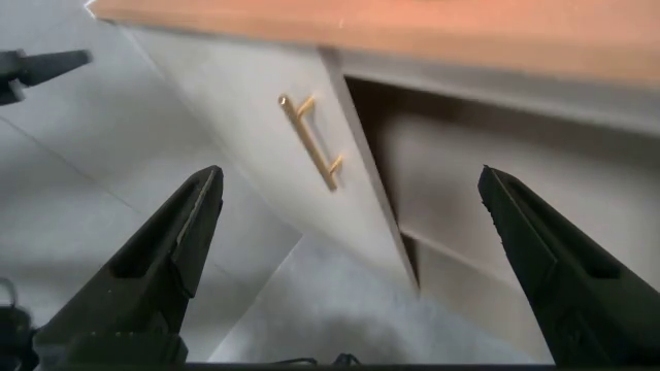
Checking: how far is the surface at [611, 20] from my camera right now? Roughly 131 millimetres from the viewpoint.
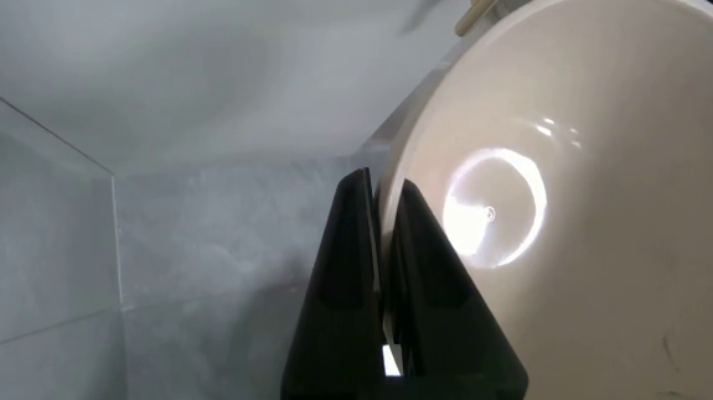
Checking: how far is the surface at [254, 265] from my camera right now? Roughly 779 millimetres from the viewpoint.
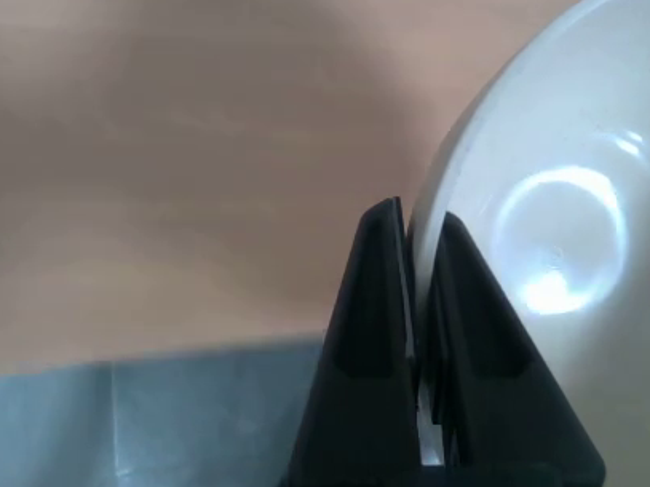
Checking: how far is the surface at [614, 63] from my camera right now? Roughly 138 millimetres from the viewpoint.
